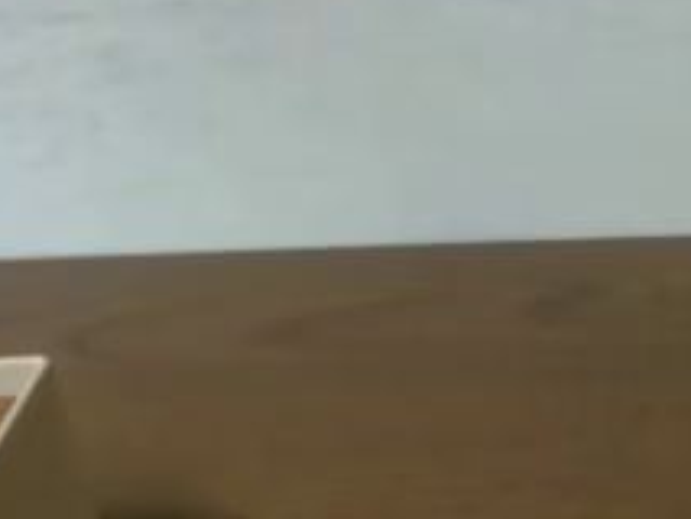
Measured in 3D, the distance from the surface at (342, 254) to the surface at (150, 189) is 11.2cm.
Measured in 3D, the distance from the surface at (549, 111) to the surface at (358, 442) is 22.8cm.
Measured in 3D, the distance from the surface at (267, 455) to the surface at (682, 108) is 29.3cm.
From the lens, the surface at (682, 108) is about 55.9cm away.
